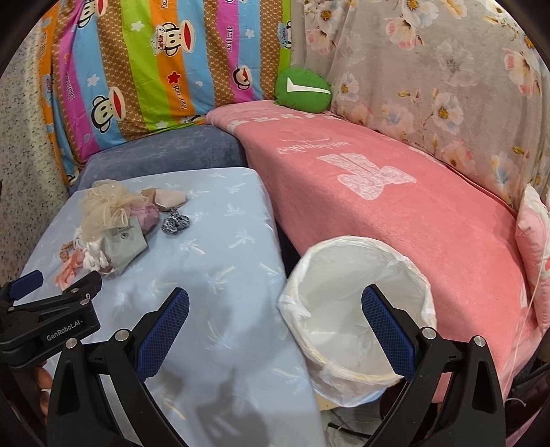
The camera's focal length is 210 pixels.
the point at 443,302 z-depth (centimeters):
26.7
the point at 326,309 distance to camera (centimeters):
46.5
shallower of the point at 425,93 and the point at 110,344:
point at 110,344
